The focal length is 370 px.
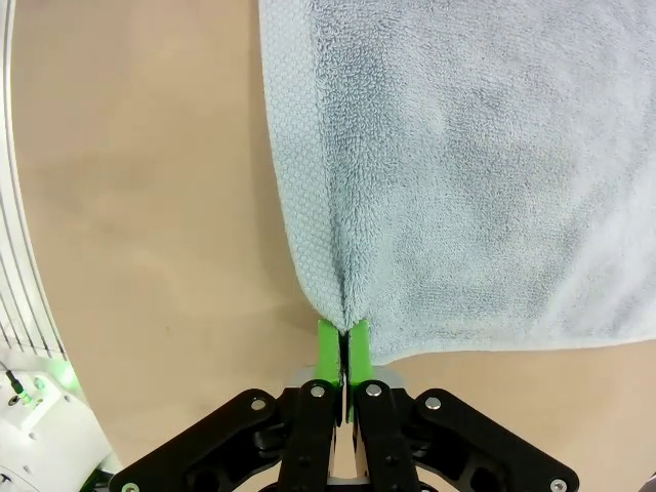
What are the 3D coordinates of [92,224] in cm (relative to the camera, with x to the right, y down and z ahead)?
(-11.6, -1.5, 15.5)

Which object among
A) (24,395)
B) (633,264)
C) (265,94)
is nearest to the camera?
(265,94)

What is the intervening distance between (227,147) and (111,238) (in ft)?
0.247

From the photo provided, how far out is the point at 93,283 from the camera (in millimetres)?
168

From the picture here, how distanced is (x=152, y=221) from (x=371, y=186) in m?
0.099

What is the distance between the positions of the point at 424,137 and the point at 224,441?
119 millimetres

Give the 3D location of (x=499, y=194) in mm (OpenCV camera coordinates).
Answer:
(68, -24, 137)

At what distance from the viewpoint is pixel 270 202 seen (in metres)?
0.151

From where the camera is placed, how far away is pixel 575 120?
0.429ft

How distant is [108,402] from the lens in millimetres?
203

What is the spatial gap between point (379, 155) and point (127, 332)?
158 mm

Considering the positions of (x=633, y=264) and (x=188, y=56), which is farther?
(x=633, y=264)

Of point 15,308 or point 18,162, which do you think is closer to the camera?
point 18,162

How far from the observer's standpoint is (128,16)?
118mm

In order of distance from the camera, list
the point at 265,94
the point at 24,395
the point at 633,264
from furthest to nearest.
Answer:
1. the point at 24,395
2. the point at 633,264
3. the point at 265,94

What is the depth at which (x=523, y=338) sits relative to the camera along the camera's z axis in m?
0.170

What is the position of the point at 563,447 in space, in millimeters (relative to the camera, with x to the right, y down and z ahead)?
(182, 151, 221)

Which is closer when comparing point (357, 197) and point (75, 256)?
point (357, 197)

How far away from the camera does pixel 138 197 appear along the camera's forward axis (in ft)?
0.492

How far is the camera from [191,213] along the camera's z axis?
15.3cm

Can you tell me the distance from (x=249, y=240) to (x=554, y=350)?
0.175m

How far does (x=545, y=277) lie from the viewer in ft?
0.496

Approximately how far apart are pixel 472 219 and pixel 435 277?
0.028 meters
